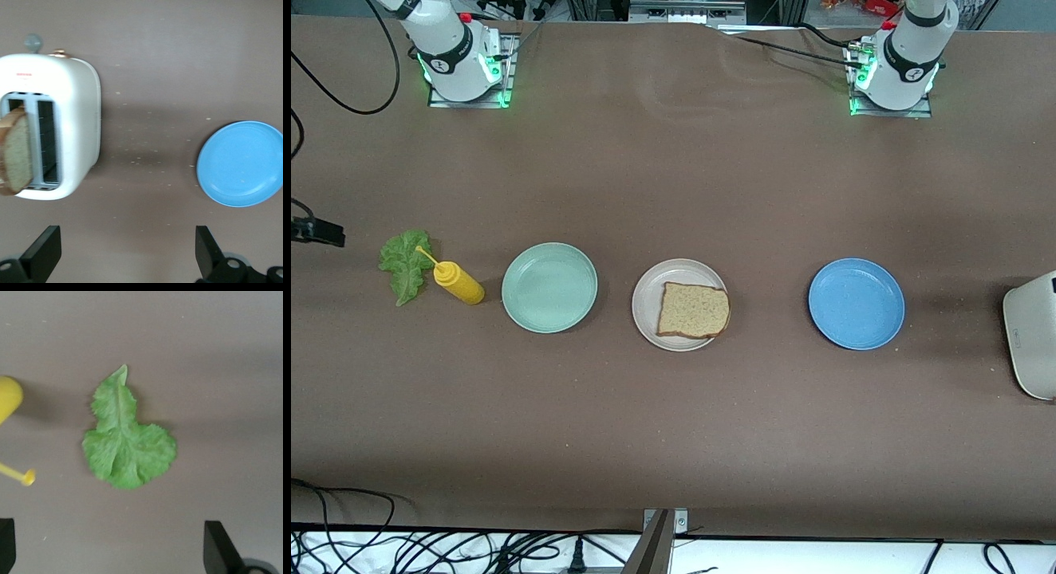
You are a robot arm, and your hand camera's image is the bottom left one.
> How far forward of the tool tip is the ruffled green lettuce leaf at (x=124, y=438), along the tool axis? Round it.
The fingertips would come level with the ruffled green lettuce leaf at (x=124, y=438) after a forward move of 26 cm.
